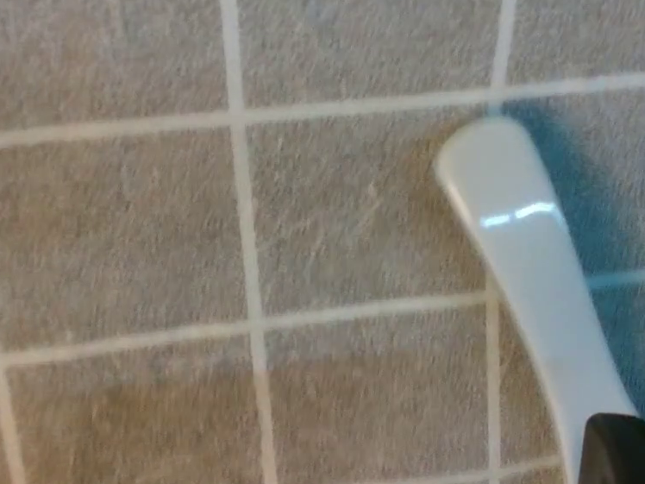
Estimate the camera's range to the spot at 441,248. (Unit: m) 0.156 metres.
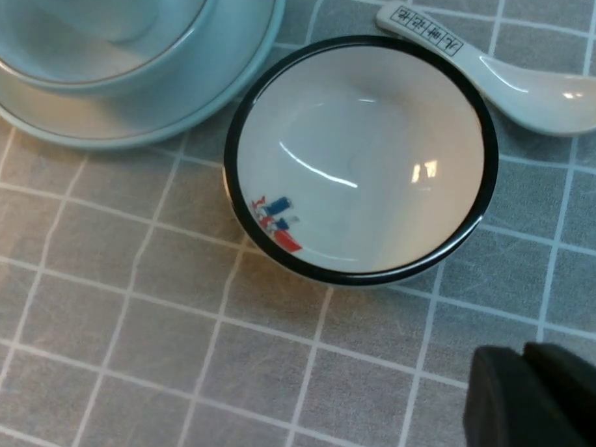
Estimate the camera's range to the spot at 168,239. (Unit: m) 0.299 metres.
